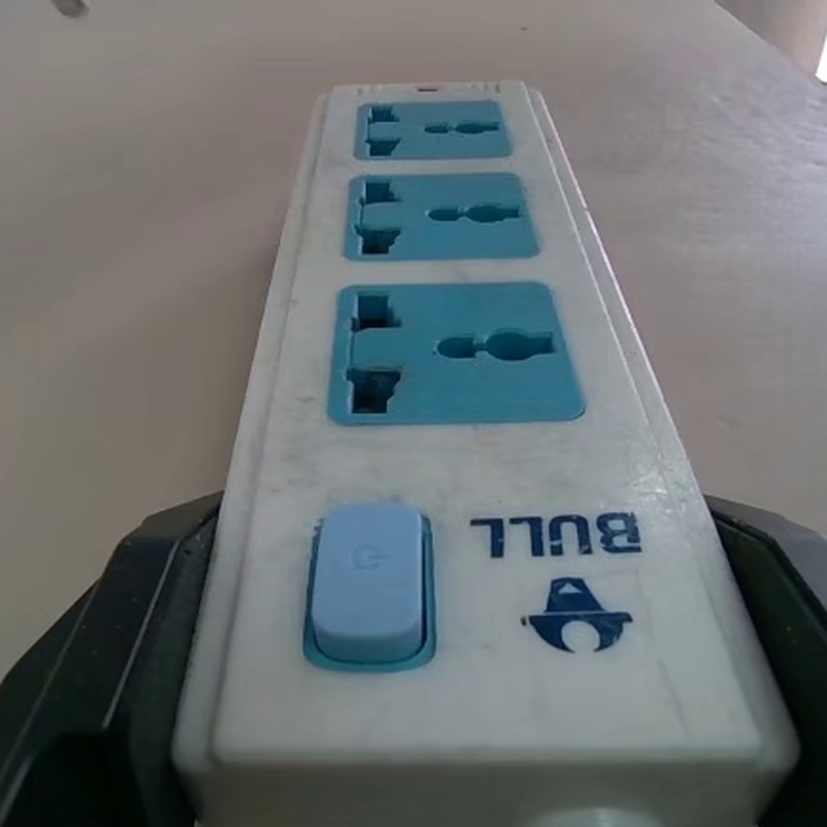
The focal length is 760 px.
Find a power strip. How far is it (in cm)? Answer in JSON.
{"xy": [479, 665], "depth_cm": 6.9}
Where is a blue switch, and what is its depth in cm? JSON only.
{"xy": [372, 591], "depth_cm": 7.1}
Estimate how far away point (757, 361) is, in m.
0.154
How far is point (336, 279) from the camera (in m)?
0.117
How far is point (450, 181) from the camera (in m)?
0.140
